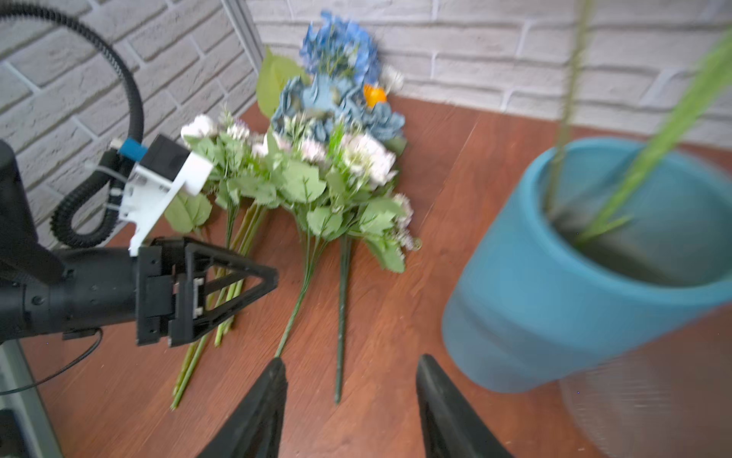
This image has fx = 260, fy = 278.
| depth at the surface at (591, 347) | 4 inches |
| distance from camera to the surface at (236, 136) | 17 inches |
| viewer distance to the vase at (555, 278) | 4 inches |
